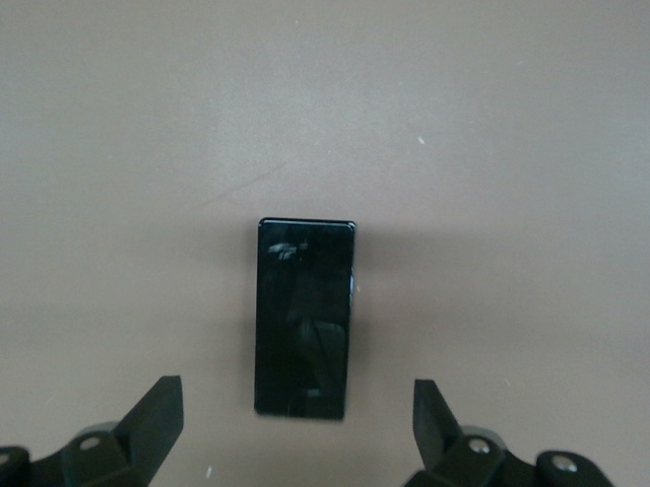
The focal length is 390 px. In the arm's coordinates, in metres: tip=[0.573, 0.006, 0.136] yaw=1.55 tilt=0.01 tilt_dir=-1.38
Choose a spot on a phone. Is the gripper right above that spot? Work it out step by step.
Phone: at (306, 278)
Where the gripper would land: (312, 305)
Gap right in the picture: about -0.004 m
Gap up in the picture: about 0.021 m
Picture right, in the arm's axes = (cos(yaw), sin(yaw)) = (cos(1.55), sin(1.55)) = (0.021, 1.000)
Picture up, in the arm's axes = (-sin(yaw), cos(yaw)) = (-1.000, 0.021)
Move = gap right * picture right + gap up * picture up = -0.004 * (0.021, 1.000) + 0.021 * (-1.000, 0.021) = (-0.021, -0.004) m
Goal = tip + move = (0.573, 0.006) + (-0.021, -0.004) = (0.552, 0.002) m
Length of the move = sqrt((-0.021)^2 + (-0.004)^2) = 0.021 m
Lined up (within 0.02 m)? 0.021 >= 0.02, so no
